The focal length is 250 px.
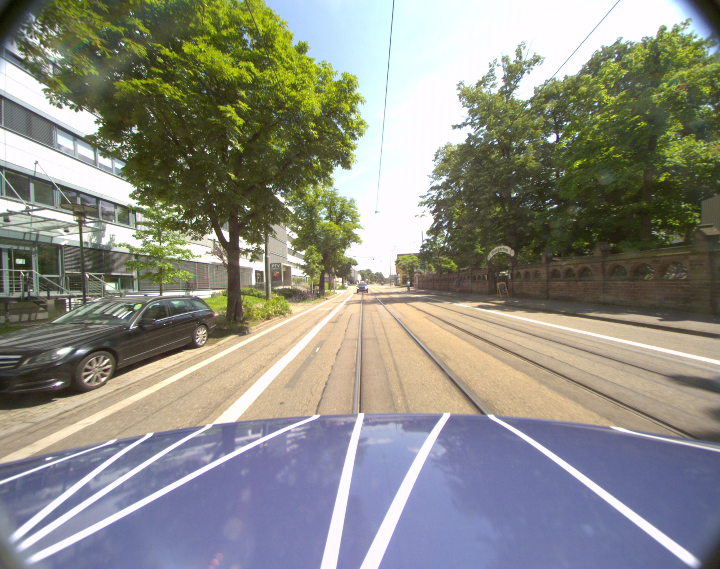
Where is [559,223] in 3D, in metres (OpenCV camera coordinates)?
(12.93, -4.14, 16.52)

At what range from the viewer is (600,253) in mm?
11475

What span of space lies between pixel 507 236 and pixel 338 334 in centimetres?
2369

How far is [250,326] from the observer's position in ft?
32.8

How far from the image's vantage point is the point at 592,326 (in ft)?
27.3

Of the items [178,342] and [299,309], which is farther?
[299,309]

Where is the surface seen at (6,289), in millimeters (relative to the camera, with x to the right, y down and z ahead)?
(-15428, 96, 10994)

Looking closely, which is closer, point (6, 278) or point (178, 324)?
point (178, 324)

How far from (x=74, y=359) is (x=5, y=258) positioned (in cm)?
1339

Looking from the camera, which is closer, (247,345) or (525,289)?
(247,345)

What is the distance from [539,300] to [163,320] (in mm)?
18417

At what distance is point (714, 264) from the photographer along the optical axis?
775 cm

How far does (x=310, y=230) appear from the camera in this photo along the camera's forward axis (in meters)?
29.3

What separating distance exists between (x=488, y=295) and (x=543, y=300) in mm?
6612

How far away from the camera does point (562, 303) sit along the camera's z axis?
1346cm

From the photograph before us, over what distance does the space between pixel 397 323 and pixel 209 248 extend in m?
23.3

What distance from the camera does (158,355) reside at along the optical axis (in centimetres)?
552

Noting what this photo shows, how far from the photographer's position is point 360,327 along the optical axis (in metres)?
9.22

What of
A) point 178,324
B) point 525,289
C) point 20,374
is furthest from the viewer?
point 525,289

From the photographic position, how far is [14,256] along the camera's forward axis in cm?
1304

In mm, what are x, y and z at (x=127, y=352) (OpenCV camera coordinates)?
(-4356, 1206, 4703)

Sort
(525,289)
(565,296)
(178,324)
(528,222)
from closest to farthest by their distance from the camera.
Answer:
(178,324)
(565,296)
(525,289)
(528,222)

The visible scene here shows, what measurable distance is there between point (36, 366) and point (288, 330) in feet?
20.1
